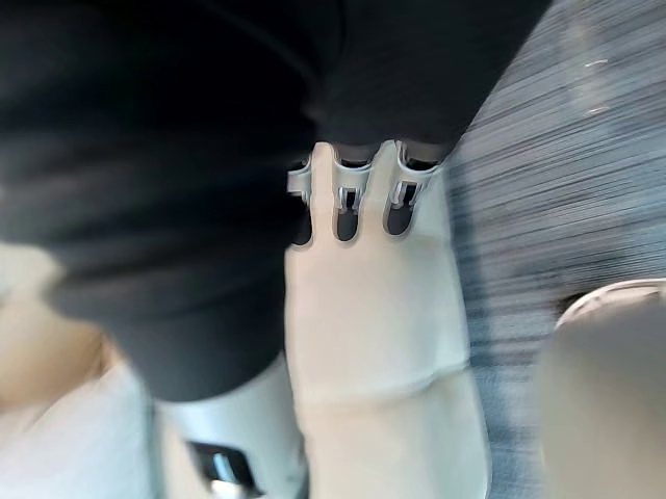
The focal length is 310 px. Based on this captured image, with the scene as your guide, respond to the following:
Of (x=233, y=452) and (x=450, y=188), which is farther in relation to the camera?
(x=450, y=188)

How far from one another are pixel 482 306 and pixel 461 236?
0.141 m

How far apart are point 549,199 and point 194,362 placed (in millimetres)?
650

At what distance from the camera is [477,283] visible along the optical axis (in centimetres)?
60.4

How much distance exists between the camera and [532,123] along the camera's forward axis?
570 millimetres

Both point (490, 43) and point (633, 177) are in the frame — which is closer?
point (490, 43)

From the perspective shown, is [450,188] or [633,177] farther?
[450,188]

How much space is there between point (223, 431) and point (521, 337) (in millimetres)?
619

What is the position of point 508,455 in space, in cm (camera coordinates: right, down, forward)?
(32.4, 34.2, 55.8)

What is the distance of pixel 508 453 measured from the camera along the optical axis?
0.558 meters

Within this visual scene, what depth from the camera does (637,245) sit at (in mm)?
473

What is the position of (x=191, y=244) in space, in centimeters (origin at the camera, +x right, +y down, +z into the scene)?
(-2.2, -0.3, 5.2)

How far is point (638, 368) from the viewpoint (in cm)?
13.1

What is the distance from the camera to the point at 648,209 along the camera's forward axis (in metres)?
0.468

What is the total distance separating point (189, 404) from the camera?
0.063m

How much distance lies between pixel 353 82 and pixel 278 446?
8.1cm

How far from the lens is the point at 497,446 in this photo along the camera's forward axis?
56.7cm

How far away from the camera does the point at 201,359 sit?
6.0cm

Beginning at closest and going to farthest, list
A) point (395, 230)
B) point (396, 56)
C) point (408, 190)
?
point (396, 56), point (408, 190), point (395, 230)

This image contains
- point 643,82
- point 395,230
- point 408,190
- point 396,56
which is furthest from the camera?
point 643,82

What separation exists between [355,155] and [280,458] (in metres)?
0.105

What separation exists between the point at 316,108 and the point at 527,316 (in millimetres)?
619

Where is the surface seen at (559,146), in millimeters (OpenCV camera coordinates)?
(404, -204, 542)
